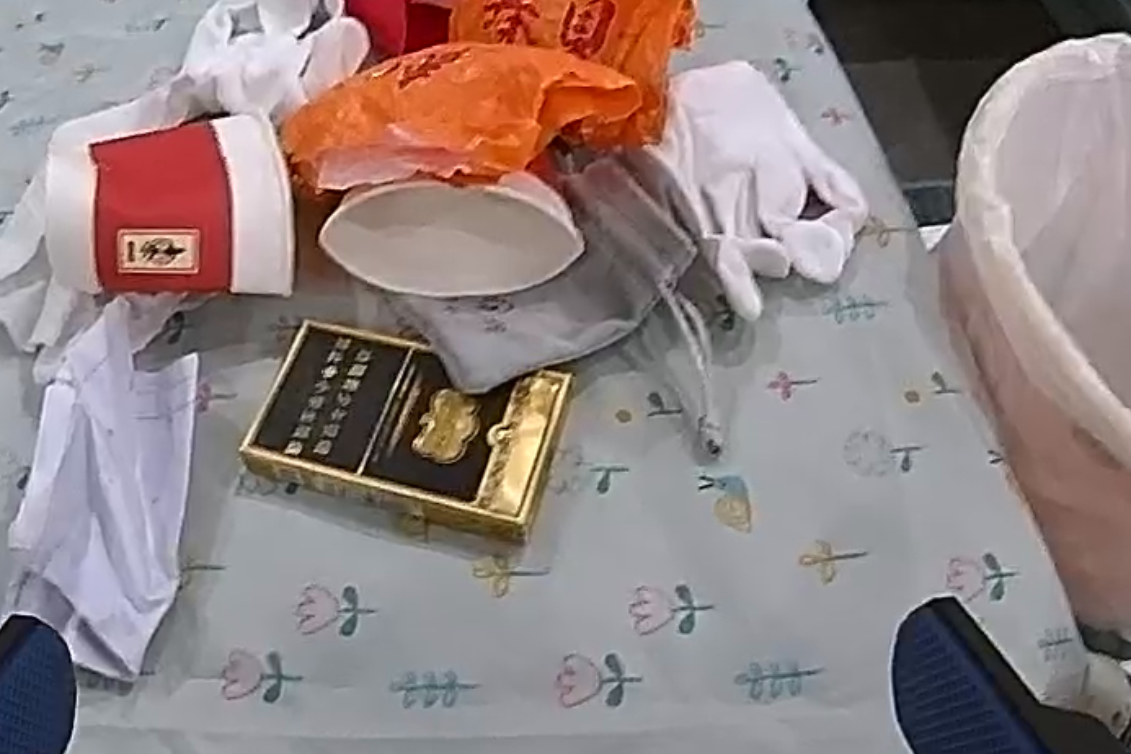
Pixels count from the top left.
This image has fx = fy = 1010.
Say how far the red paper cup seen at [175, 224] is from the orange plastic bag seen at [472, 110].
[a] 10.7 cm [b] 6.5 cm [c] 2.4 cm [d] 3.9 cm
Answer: a
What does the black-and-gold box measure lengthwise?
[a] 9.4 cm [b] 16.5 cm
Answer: a
